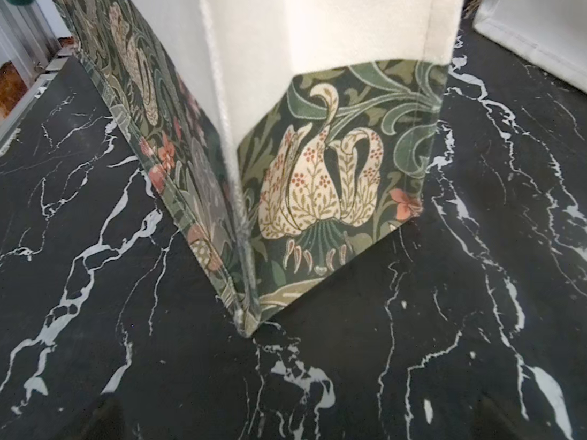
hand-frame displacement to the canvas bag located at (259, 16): 1.1 centimeters to the left; 8.7 centimeters up; 4.6 centimeters forward.
